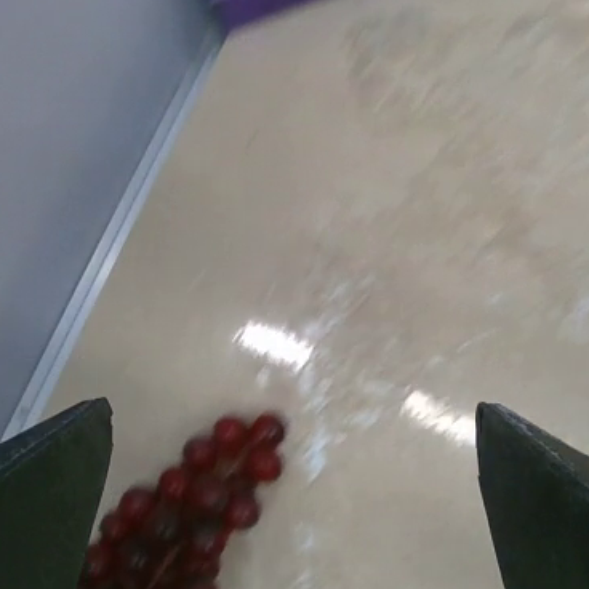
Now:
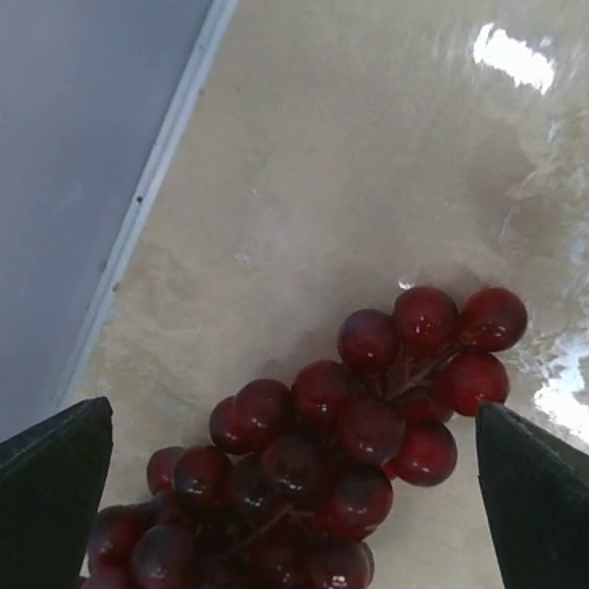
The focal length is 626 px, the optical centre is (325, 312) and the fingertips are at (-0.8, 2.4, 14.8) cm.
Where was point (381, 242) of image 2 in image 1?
[200, 401]
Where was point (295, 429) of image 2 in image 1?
[161, 509]
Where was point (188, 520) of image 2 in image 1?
out of view
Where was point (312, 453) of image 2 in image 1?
[175, 517]
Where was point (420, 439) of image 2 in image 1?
[237, 501]
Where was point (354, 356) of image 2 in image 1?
[193, 460]
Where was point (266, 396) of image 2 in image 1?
[137, 498]
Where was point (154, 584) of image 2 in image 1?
out of view
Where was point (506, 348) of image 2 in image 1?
[279, 441]
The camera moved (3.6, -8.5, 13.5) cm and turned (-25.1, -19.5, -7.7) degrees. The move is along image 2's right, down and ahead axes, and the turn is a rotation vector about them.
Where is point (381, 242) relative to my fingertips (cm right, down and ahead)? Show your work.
Match in image 1: (200, 401)
Lens distortion: small
With the camera's turn undone = (200, 401) rotated by (25.1, 19.5, 7.7) degrees = (426, 116)
Parallax in y = 116 − 242 = -126 px
Pixels from centre = 116 − 312 = -196 px
Depth = (focal length × move down − pixels from centre × move ahead) ÷ parallax = (626 × (-8.5) − (-196) × 13.5) ÷ (-126) = (-5321 − (-2646)) ÷ (-126) = -2675 ÷ (-126) = 21.2 cm
Right of the camera = (x − centre x) × depth ÷ focal length = (381 − 325) × 21.2 ÷ 626 = 1.9 cm
Down from the camera = (y − centre y) × depth ÷ focal length = (242 − 312) × 21.2 ÷ 626 = -2.4 cm
From the fingertips = (right, down, depth) − fingertips = (1.9, -2.4, 21.2) − (-0.8, 2.4, 14.8) = (2.7, -4.8, 6.4) cm
Between the fingers? no
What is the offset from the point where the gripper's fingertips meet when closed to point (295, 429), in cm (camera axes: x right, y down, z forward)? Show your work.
Match in image 1: (161, 509)
Lens distortion: small
With the camera's turn undone = (161, 509) rotated by (25.1, 19.5, 7.7) degrees = (377, 217)
Parallax in y = 217 − 429 = -212 px
Pixels from centre = 217 − 312 = -95 px
Depth = (focal length × move down − pixels from centre × move ahead) ÷ parallax = (626 × (-8.5) − (-95) × 13.5) ÷ (-212) = (-5321 − (-1282.5)) ÷ (-212) = -4038.5 ÷ (-212) = 19.0 cm
Right of the camera = (x − centre x) × depth ÷ focal length = (295 − 325) × 19.0 ÷ 626 = -0.9 cm
Down from the camera = (y − centre y) × depth ÷ focal length = (429 − 312) × 19.0 ÷ 626 = 3.6 cm
From the fingertips = (right, down, depth) − fingertips = (-0.9, 3.6, 19.0) − (-0.8, 2.4, 14.8) = (-0.1, 1.2, 4.2) cm
Between the fingers? no
